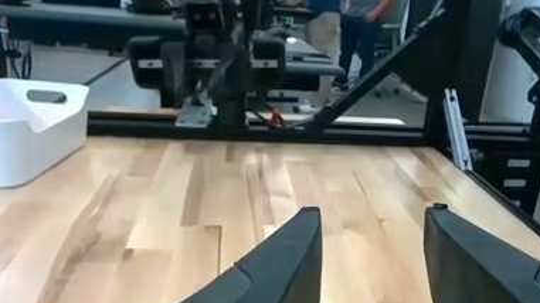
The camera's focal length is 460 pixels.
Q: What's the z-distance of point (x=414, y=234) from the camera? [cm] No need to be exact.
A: About 49 centimetres.
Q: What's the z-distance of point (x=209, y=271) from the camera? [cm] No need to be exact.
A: About 42 centimetres.
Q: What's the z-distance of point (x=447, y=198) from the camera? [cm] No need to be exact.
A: About 59 centimetres.
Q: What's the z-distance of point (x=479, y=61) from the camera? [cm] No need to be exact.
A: About 387 centimetres.
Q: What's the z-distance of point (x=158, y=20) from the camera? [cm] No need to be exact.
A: About 106 centimetres.
